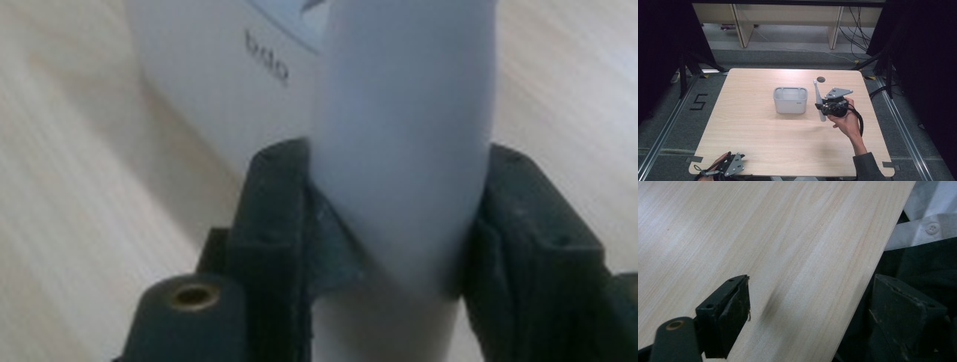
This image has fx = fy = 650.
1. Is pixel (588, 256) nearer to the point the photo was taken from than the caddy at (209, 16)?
yes
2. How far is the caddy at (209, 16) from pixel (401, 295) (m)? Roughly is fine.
0.14
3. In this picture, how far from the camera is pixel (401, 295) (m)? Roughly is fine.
0.09
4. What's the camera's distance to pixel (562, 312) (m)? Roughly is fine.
0.07
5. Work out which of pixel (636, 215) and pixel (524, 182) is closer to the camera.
pixel (524, 182)
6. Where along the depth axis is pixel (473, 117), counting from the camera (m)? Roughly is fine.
0.08
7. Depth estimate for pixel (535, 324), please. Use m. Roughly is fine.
0.08
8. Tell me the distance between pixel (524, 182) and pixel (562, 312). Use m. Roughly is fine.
0.02
